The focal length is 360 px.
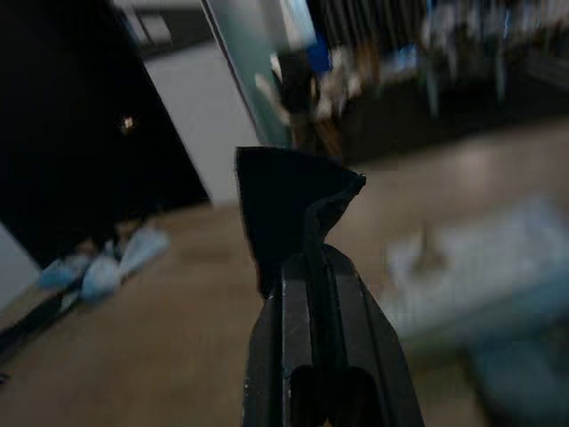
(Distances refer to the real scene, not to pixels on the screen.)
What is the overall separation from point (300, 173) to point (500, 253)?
0.222 meters

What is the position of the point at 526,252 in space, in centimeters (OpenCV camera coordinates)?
(18.1, 3.2, 27.3)

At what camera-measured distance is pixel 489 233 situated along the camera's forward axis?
1.056ft

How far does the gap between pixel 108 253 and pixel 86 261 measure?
33mm

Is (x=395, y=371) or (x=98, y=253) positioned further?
(x=98, y=253)

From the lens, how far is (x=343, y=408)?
69 millimetres

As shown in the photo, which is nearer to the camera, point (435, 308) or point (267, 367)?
point (267, 367)

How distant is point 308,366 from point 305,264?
0.030 meters

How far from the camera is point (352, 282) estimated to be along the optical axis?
0.084 metres

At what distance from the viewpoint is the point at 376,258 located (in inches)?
13.66

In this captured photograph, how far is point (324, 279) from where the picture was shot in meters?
0.085

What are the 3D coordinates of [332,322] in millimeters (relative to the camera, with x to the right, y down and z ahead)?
(10, 23, 75)

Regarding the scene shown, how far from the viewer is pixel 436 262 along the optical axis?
0.311 m

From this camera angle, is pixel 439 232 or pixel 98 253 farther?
pixel 98 253

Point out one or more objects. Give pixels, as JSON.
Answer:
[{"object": "black scrap", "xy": [288, 205]}]

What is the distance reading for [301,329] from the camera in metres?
0.073

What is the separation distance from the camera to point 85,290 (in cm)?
46.6

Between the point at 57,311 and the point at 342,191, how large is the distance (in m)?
0.479
